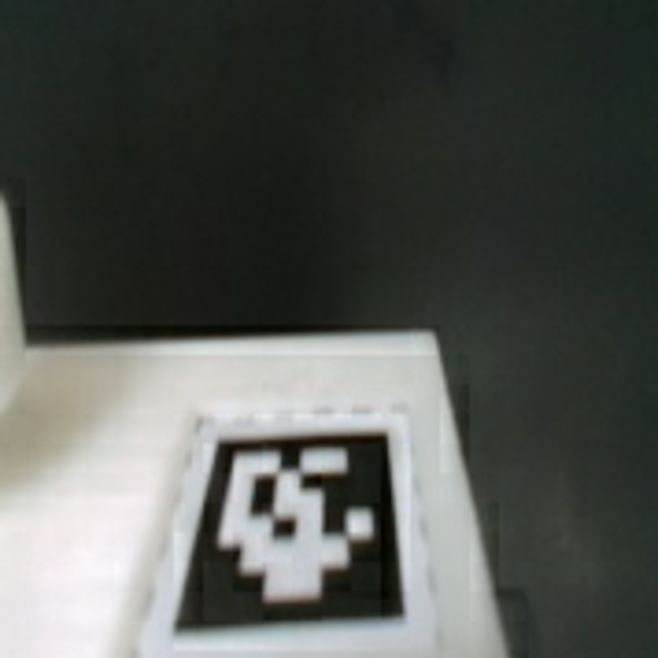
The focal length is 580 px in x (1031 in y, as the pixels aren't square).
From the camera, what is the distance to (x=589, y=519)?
146 mm

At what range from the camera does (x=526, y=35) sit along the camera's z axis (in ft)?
0.399

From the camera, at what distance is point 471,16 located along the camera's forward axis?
0.396 feet

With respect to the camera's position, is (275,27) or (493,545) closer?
(275,27)

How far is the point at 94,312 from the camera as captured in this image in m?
0.134

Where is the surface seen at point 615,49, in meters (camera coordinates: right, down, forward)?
(0.061, -0.033, 0.122)

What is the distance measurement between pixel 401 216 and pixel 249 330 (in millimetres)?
38

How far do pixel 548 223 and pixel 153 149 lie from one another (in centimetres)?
8.8

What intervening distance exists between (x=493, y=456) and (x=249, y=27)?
0.263 ft

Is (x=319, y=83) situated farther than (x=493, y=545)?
No

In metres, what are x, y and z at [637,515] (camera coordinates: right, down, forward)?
(0.078, 0.027, 0.145)

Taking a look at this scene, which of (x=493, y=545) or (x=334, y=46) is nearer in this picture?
(x=334, y=46)

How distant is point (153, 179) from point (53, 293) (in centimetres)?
2.8

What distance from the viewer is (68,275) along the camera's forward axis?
0.435 feet

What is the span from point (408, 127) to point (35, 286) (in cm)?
8.5

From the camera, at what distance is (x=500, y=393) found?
0.138m

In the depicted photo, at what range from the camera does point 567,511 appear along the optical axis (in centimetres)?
14.5

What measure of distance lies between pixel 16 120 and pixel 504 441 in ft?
0.382

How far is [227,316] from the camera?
13.4cm

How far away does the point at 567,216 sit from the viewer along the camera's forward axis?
0.425ft

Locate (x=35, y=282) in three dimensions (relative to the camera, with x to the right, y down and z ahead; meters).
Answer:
(-0.065, -0.006, 0.133)
